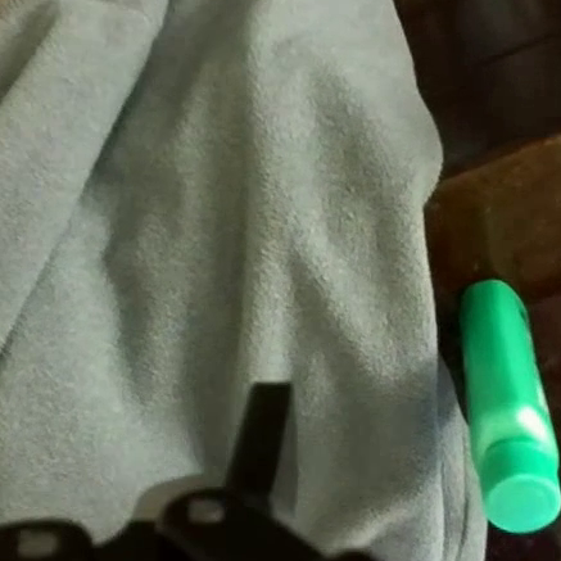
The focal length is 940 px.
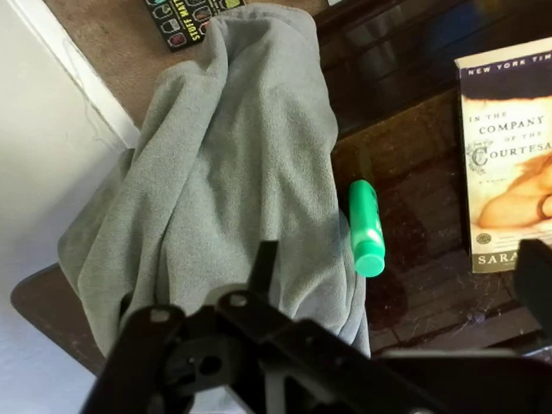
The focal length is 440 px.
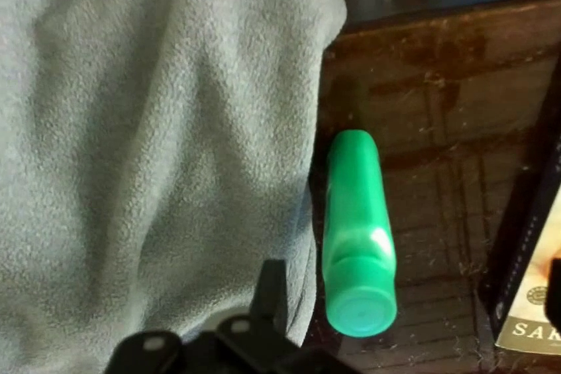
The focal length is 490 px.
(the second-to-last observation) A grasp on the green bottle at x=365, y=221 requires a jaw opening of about 25mm.
